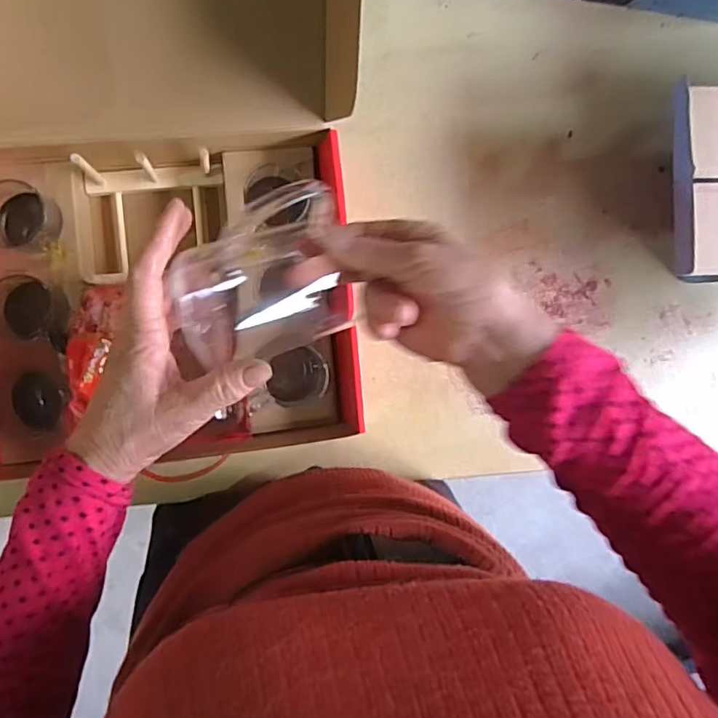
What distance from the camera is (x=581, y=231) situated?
2.214 feet

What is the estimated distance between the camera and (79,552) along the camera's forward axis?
308mm

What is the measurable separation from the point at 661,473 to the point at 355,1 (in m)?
0.33

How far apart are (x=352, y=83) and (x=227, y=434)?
0.33 meters

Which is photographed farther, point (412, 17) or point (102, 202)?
point (412, 17)

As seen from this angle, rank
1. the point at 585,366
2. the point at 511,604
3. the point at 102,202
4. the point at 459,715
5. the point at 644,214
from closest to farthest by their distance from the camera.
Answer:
the point at 459,715, the point at 511,604, the point at 585,366, the point at 102,202, the point at 644,214

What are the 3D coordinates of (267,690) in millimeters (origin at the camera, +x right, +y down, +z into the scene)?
(-38, 128, 232)

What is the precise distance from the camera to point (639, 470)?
32.9 centimetres

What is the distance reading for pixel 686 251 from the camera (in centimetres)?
56.0

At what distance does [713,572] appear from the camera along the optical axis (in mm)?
332

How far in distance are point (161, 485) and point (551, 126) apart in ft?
1.88

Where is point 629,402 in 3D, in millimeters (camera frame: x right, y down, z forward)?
(146, 21, 333)

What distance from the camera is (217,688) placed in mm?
233

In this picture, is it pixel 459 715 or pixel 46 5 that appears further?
pixel 46 5

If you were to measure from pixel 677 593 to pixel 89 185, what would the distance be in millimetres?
563

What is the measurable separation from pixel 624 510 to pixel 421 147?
43.3 cm

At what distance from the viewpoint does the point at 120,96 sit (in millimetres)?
436

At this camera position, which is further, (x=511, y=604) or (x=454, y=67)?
(x=454, y=67)

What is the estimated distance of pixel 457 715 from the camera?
0.750ft

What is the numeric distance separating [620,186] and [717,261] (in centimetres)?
16.7

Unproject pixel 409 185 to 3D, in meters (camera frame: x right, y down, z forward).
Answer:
(0.054, -0.197, 0.626)

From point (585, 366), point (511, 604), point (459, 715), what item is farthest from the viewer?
point (585, 366)

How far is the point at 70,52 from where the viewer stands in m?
0.41
